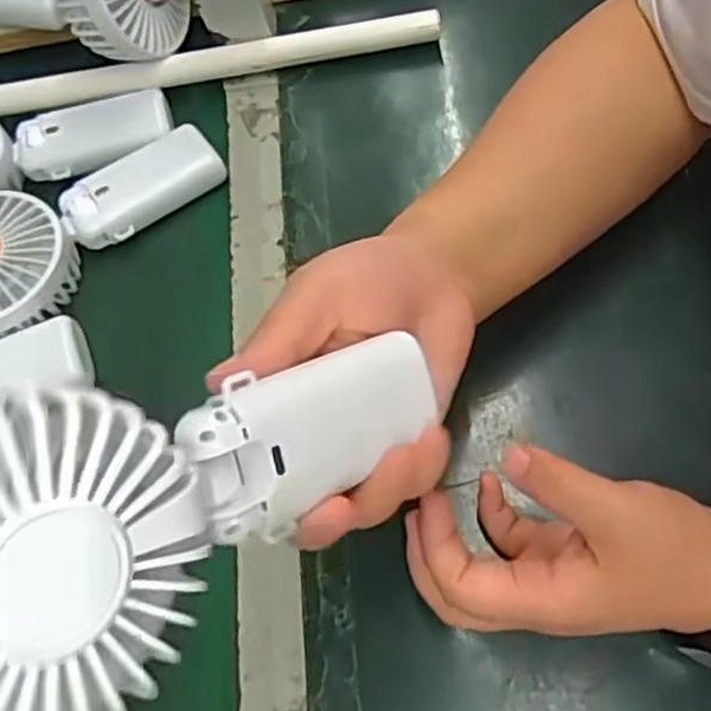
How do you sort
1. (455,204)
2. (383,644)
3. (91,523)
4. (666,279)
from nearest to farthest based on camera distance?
(91,523) → (455,204) → (383,644) → (666,279)

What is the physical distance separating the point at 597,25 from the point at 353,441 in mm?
255

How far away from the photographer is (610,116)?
327mm

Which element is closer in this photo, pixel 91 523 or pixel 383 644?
pixel 91 523

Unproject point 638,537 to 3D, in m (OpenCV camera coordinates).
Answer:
(0.107, 0.067, 0.278)

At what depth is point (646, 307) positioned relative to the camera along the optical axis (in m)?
0.401

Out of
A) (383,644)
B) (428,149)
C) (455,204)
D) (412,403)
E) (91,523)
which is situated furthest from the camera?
(428,149)

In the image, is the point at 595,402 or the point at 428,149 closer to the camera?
the point at 595,402

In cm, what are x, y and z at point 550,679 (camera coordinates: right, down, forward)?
(8.8, 14.0, 33.9)

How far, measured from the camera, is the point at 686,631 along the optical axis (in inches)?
11.39

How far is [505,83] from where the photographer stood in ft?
1.534

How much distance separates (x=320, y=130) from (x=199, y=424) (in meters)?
0.285

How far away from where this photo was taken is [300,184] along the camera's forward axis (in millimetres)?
450

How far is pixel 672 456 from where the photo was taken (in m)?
0.354

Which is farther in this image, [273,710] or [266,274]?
[266,274]

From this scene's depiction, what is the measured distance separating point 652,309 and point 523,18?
0.759ft

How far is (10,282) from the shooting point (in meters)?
0.440

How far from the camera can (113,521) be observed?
0.193 metres

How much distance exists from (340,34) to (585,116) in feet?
0.703

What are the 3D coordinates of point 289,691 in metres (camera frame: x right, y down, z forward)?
(-0.026, 0.149, 0.364)

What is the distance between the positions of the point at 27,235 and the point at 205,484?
27.5cm

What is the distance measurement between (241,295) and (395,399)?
0.642ft

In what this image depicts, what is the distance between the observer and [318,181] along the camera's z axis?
449 millimetres
